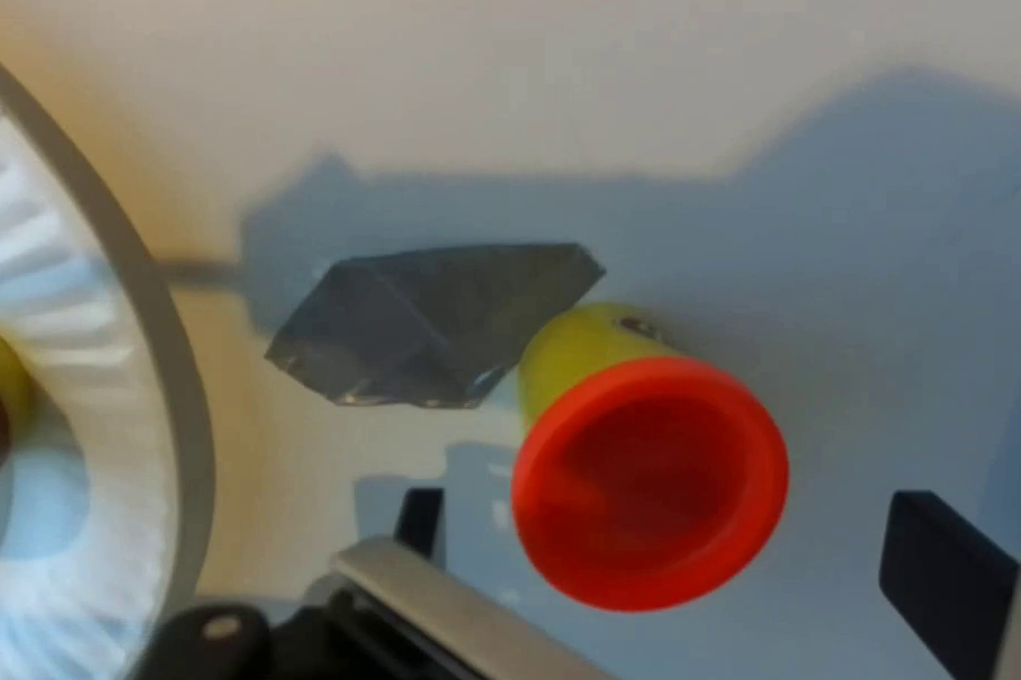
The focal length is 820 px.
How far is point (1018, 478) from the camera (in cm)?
22.1
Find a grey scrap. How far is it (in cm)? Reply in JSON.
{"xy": [435, 324], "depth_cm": 18.7}
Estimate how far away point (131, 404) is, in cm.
17.3
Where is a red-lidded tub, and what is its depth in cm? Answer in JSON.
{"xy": [638, 467], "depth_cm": 14.7}
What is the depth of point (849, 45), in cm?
16.8
